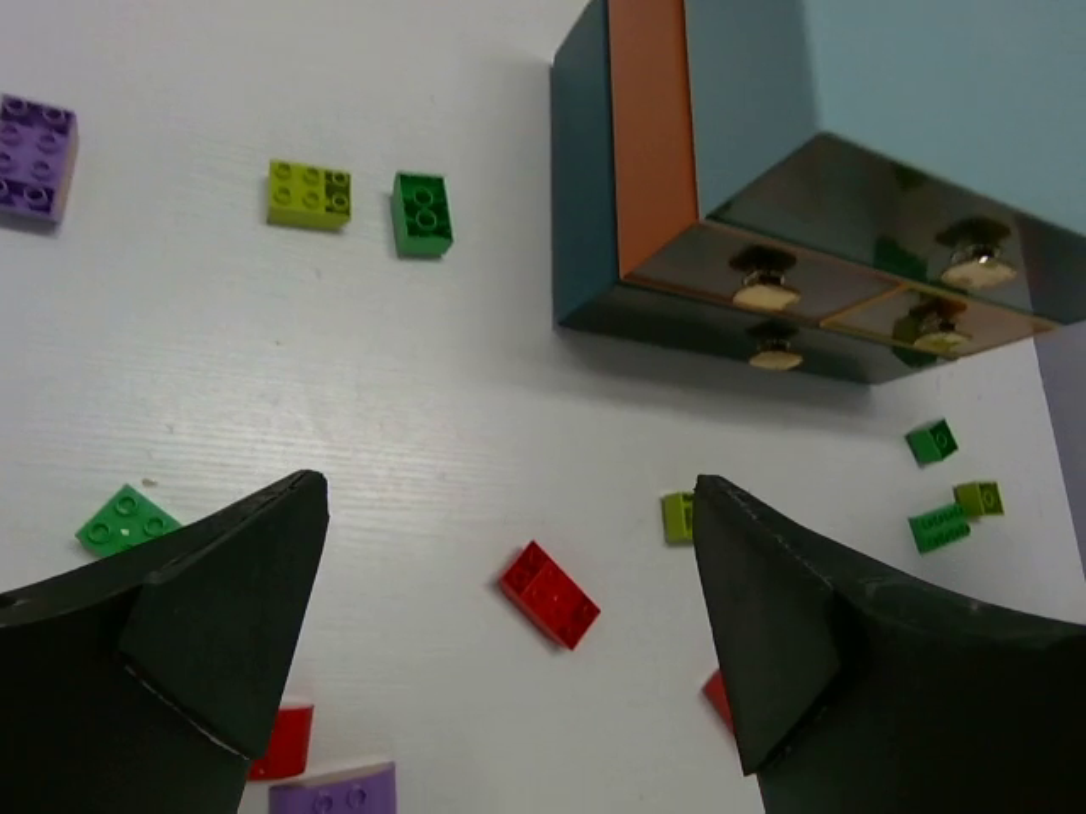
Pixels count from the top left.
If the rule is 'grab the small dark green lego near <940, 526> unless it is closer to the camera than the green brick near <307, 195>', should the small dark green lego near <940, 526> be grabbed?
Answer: yes
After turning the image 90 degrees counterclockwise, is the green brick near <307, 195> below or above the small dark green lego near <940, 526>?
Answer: below
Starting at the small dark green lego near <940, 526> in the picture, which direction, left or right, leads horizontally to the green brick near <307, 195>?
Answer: left
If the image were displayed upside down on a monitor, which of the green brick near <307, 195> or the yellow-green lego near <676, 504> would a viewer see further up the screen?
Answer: the yellow-green lego
